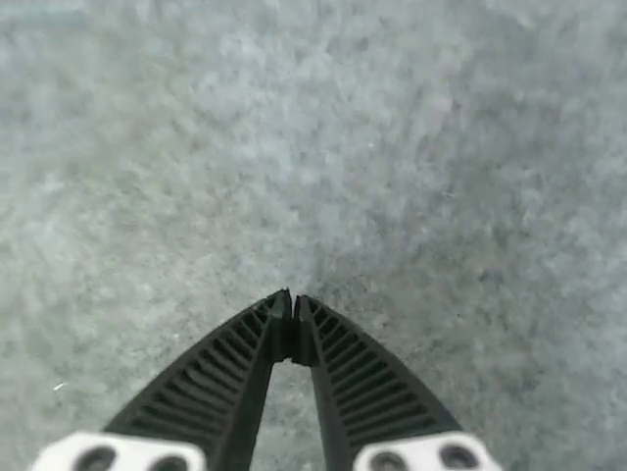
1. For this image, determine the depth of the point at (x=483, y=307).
It's 141 mm away.
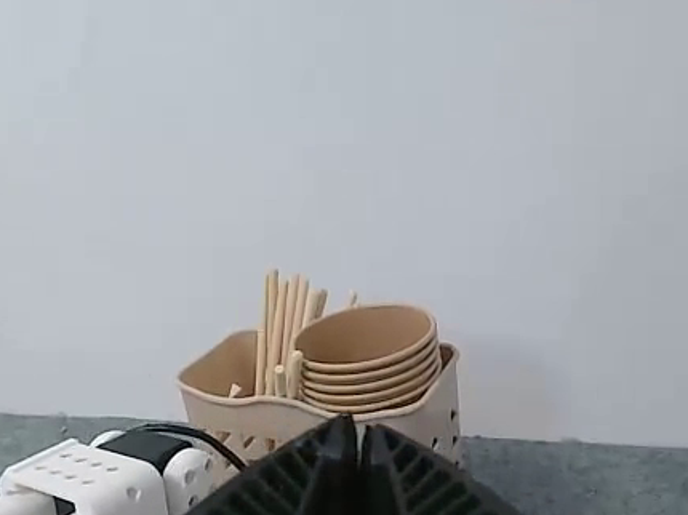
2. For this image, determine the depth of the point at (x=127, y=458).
It's 297 mm away.
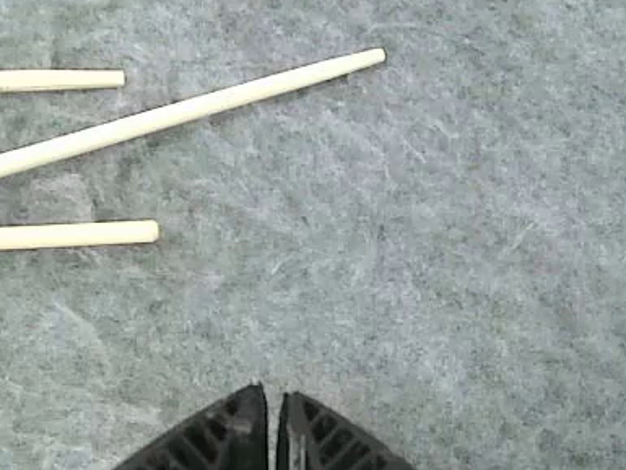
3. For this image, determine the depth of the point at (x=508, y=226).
It's 211 mm away.
